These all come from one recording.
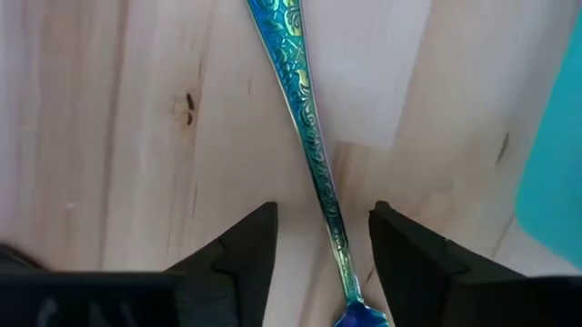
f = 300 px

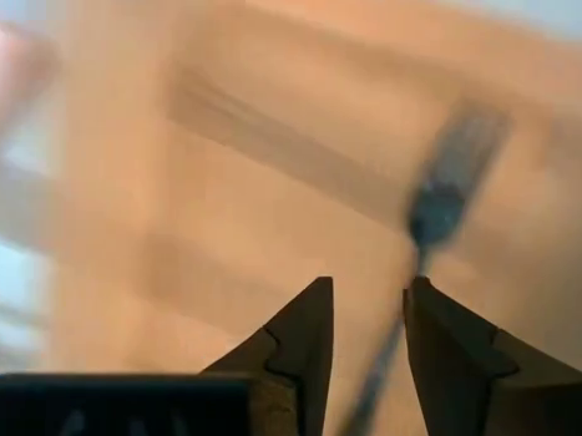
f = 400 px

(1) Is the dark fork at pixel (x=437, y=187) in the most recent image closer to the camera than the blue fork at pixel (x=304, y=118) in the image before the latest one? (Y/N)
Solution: N.
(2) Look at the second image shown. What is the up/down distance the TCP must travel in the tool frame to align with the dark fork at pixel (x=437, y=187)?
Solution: Up by 9mm.
